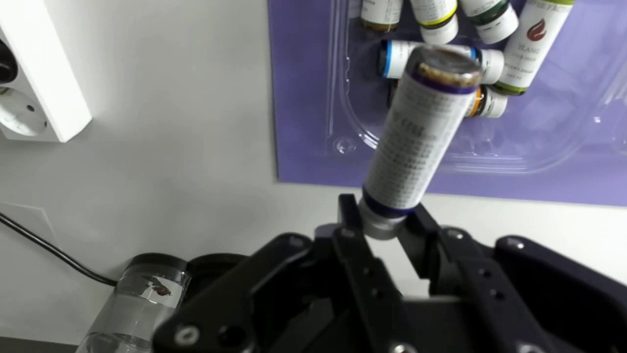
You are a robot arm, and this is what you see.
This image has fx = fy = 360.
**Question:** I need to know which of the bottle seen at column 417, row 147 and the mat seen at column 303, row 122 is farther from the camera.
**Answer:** the mat

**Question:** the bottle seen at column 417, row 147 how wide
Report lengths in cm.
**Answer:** 2.3 cm

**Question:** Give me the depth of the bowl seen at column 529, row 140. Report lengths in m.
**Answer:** 0.283 m

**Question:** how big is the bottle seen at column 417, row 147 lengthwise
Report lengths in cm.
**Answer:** 8.1 cm

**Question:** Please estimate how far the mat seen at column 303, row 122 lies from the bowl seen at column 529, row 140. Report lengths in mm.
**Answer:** 179 mm

